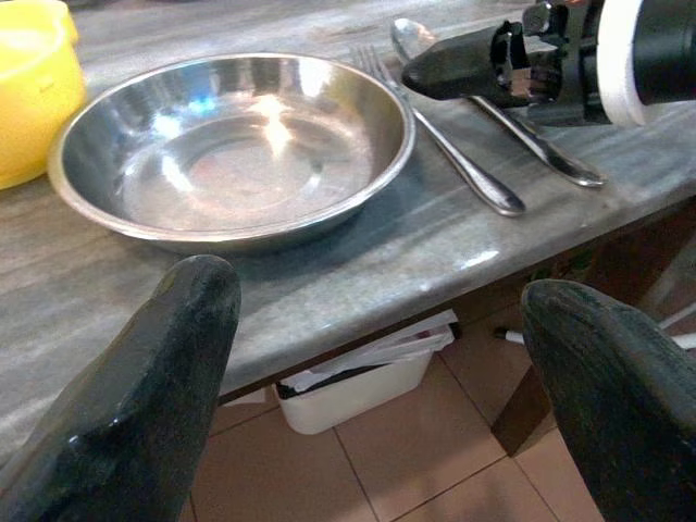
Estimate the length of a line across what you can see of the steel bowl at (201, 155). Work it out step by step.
True span ≈ 15.7 cm
Edge pixels: (49, 163), (413, 144)
Apparent span = √((413 − 49)² + (163 − 144)²) = 364 px
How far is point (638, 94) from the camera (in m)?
0.179
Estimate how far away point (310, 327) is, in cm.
17.4
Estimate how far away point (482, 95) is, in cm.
23.6
